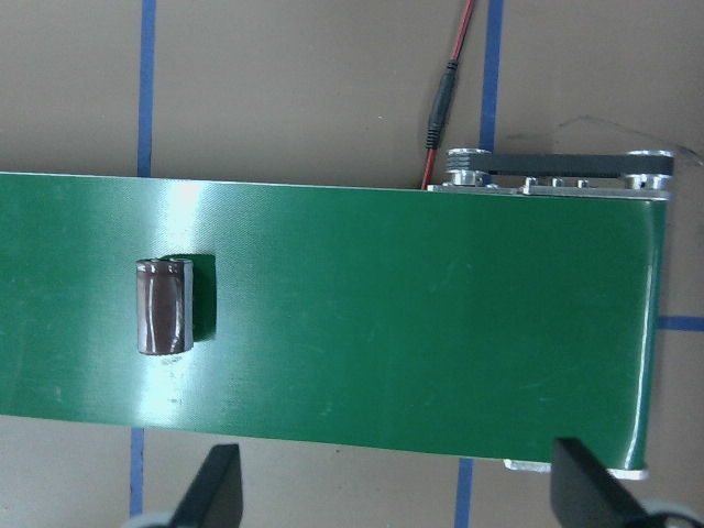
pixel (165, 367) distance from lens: 12.0 inches.
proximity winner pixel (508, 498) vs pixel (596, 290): Pixel (596, 290).
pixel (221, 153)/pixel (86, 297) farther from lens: Pixel (221, 153).
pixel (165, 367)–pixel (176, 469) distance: 4.7 inches.
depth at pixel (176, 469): 14.9 inches.
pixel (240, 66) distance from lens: 13.8 inches.
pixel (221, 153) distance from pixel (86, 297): 5.1 inches.
